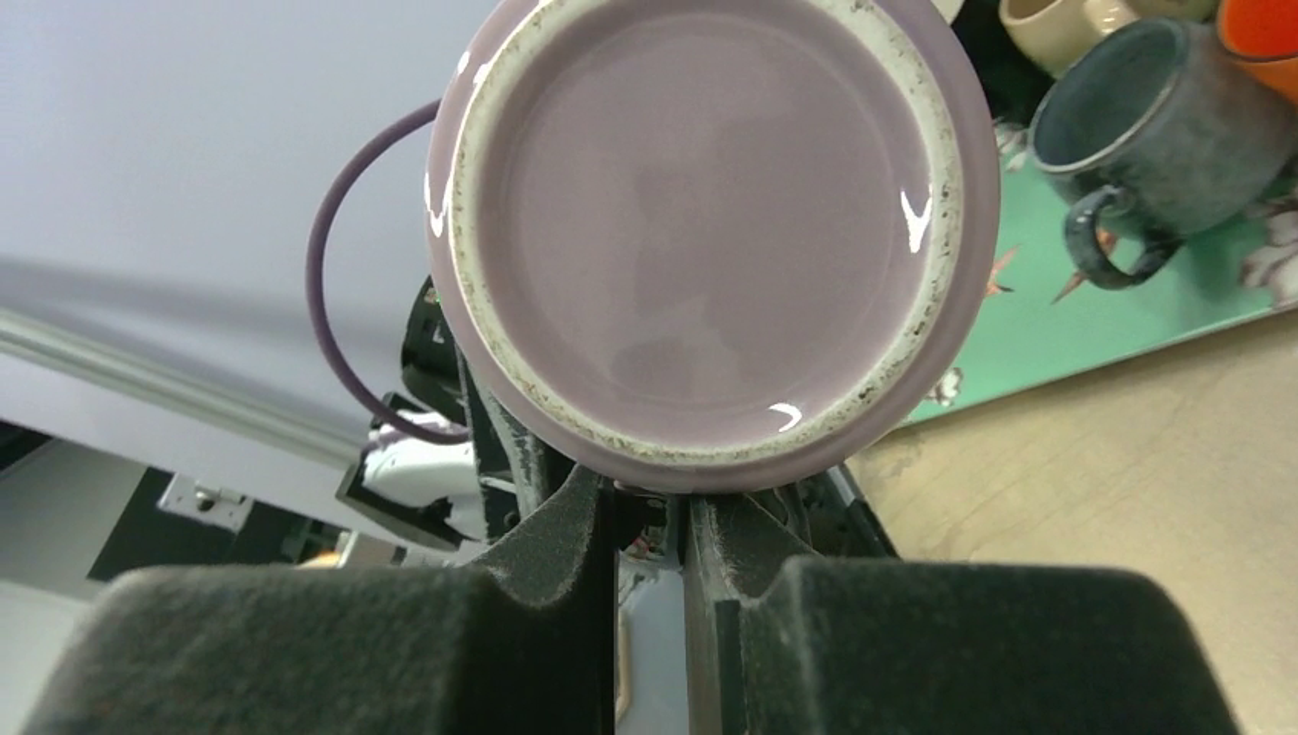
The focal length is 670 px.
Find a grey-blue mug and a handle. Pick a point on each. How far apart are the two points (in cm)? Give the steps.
Grey-blue mug: pixel (1161, 137), depth ~ 29.1 cm
Handle: pixel (1093, 261), depth ~ 31.3 cm
Difference across the image ~ 5.4 cm
Depth difference = 31.3 - 29.1 = 2.2 cm
Straight-line distance = sqrt(difference across the image**2 + depth difference**2) = sqrt(5.4**2 + 2.2**2) = 5.8 cm
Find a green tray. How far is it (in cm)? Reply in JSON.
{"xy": [1056, 328], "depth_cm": 40.7}
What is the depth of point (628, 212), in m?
0.10
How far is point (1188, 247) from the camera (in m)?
0.34
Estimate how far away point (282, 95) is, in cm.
60.2
